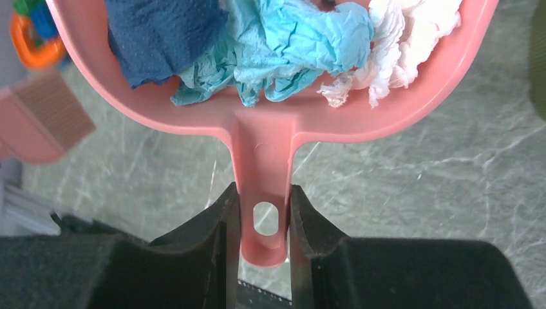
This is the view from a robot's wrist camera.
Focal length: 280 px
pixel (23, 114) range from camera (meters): 0.37
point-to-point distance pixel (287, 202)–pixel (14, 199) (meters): 0.87
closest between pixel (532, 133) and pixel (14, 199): pixel (532, 133)
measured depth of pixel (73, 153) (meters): 0.62
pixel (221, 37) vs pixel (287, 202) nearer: pixel (221, 37)
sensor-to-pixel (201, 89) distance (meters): 0.12
